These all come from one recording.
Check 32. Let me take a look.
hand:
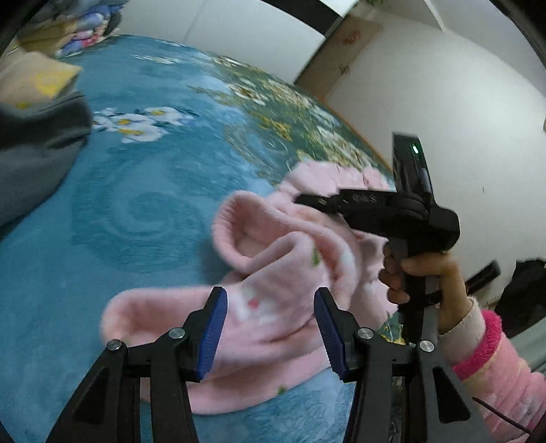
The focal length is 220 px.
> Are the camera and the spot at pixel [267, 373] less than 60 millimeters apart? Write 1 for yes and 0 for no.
0
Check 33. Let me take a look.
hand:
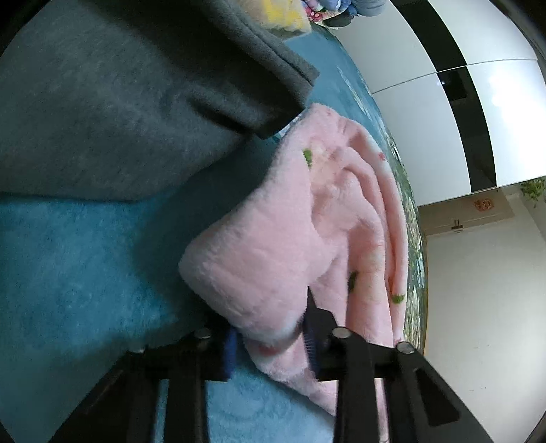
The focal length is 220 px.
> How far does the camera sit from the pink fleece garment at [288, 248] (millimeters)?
About 82 millimeters.
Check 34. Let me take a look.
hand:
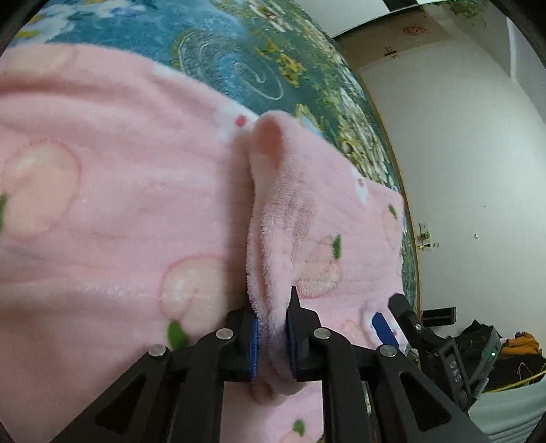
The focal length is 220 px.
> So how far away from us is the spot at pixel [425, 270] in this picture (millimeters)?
About 1569 millimeters.
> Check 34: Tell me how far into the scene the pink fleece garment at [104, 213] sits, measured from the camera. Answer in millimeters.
Roughly 67 millimeters.
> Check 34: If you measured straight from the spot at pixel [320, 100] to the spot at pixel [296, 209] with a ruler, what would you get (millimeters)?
I'd say 323 millimeters.
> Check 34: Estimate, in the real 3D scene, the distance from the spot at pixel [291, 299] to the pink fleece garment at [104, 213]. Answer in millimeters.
They're about 93 millimeters apart.
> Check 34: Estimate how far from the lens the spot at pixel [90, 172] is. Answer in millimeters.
It's about 63 millimeters away.
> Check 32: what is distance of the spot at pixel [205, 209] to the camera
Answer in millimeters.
It's about 238 millimeters away.
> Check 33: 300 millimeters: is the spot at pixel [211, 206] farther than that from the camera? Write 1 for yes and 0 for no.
0
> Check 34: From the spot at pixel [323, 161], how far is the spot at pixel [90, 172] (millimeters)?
Estimated: 131 millimeters.
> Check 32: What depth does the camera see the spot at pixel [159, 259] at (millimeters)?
It's 172 millimeters away.
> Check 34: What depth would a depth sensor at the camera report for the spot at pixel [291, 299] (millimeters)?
I'd say 101 millimeters.
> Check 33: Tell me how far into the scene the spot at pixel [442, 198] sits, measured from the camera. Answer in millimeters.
It's about 1465 millimeters away.
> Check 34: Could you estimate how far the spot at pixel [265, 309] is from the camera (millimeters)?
Estimated at 93 millimeters.
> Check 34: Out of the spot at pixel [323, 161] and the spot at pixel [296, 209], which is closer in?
The spot at pixel [296, 209].
